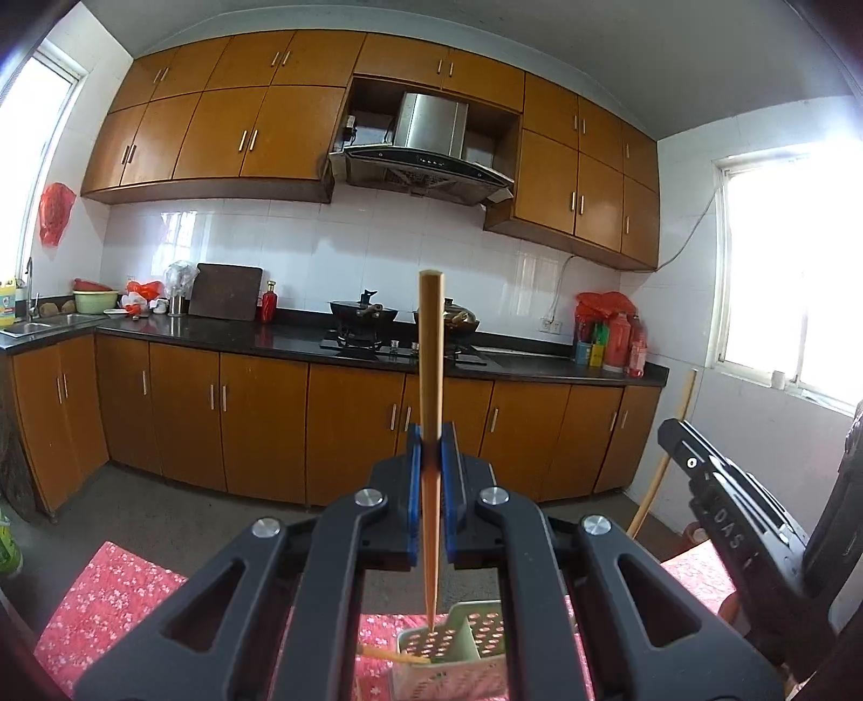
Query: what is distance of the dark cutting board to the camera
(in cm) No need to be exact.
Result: 153
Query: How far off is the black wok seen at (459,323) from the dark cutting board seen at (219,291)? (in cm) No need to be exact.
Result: 130
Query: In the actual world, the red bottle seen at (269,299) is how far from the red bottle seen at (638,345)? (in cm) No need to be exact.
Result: 209
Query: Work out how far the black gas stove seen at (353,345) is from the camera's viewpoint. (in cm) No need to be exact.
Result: 141
